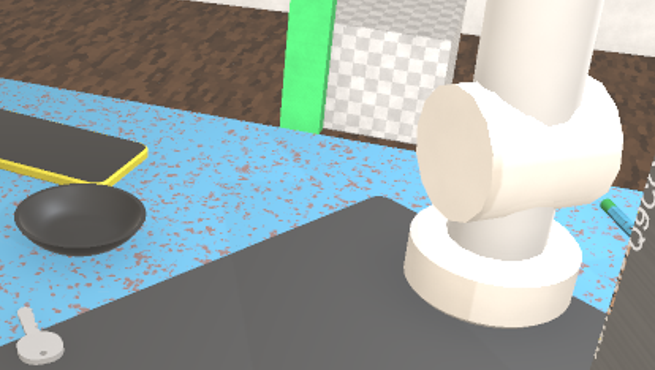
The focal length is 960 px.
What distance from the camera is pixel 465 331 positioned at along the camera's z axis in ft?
1.800

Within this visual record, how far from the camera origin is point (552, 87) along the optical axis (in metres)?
0.508

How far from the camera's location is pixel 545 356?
535mm

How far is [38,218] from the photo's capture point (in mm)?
594

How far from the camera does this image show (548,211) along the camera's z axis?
54.9cm
